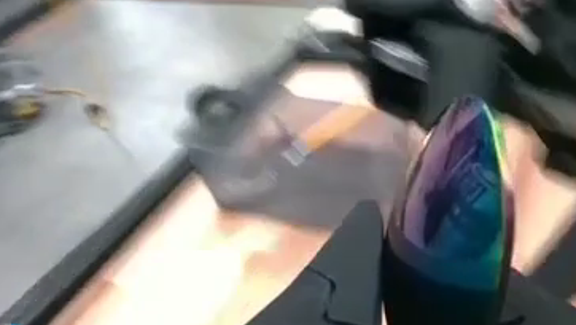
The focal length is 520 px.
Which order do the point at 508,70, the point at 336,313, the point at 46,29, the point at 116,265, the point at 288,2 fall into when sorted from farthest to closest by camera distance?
1. the point at 46,29
2. the point at 288,2
3. the point at 116,265
4. the point at 508,70
5. the point at 336,313

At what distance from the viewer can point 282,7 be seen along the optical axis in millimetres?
3338

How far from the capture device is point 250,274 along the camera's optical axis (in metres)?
0.439

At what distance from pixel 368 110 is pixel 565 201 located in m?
0.195

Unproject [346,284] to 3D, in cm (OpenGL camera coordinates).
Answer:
(0.8, -1.6, -6.9)

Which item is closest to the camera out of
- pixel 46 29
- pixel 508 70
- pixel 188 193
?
pixel 508 70

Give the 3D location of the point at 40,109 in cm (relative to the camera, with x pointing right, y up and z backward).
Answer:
(-128.7, 28.6, -284.8)

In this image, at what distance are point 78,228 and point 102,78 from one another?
1.274 metres

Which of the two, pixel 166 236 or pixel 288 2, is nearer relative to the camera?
pixel 166 236

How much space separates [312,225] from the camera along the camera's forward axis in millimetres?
460

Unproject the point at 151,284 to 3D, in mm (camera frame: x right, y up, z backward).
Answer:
(-113, -102, -457)

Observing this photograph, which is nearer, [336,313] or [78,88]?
[336,313]

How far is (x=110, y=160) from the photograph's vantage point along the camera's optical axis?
7.573 ft

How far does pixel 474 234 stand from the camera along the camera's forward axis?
0.066 m

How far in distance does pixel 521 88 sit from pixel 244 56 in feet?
9.116

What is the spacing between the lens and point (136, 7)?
390.0 centimetres

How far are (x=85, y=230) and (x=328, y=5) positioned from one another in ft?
6.558

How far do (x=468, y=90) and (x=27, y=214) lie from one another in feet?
7.336

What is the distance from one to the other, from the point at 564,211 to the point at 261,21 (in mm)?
2990

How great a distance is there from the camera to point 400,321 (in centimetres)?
7.9

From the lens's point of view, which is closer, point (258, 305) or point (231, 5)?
point (258, 305)

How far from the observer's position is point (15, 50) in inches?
142.39

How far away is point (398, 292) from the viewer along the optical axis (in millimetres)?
78
